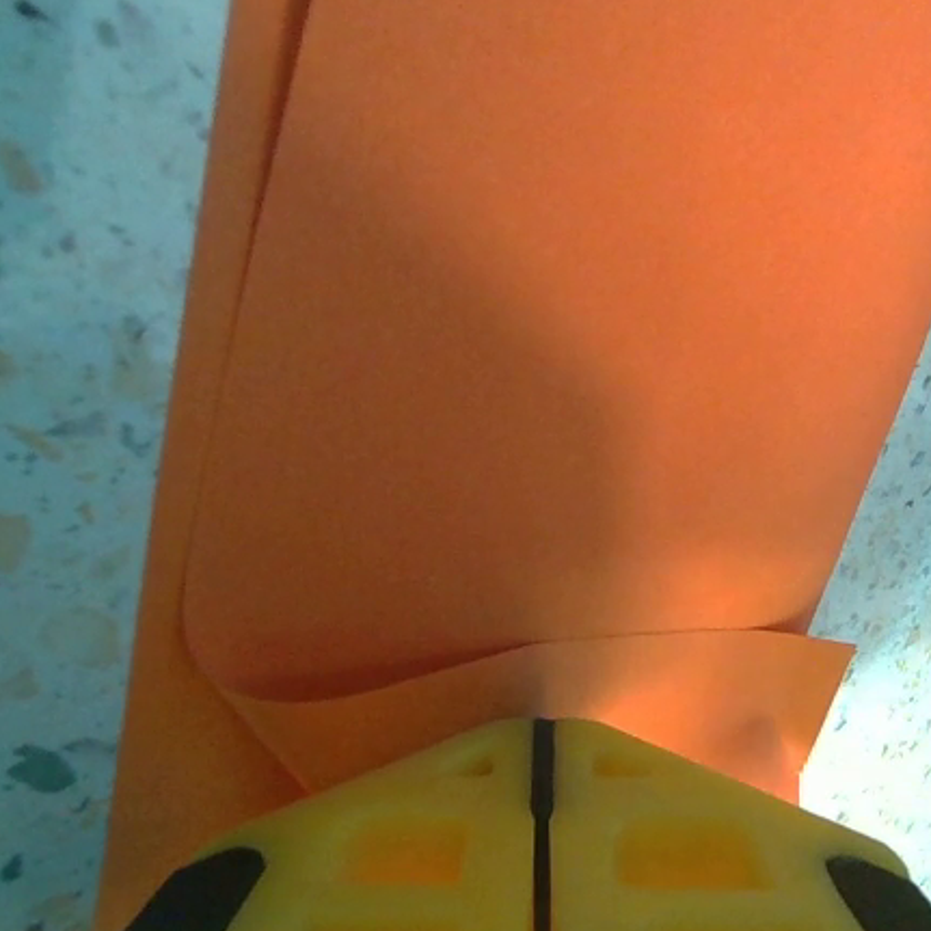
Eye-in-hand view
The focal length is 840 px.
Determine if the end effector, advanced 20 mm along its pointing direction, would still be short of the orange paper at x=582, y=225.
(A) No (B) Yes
A
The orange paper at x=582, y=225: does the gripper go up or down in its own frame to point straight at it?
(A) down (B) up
B
